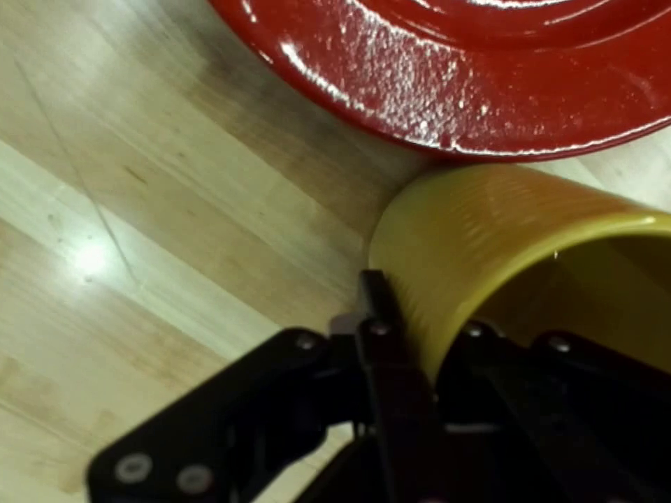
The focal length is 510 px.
**Question:** Pixel (560, 204) or pixel (209, 339), which one's closer? Answer in JSON.
**Answer:** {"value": "pixel (560, 204)"}

**Question:** Can you tell how far pixel (205, 307) is from the camera in cm? Answer in JSON.
**Answer:** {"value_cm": 21.5}

**Question:** Can you tell how far pixel (569, 75) is from the camera in cm? Answer in JSON.
**Answer:** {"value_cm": 18.7}

**Question:** From where this photo was taken, how far away is pixel (570, 461) in cm? Answer in JSON.
**Answer:** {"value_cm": 7.9}

**Question:** What's the distance from my viewpoint to pixel (528, 336) in cm? Answer in JSON.
**Answer:** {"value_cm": 21.4}

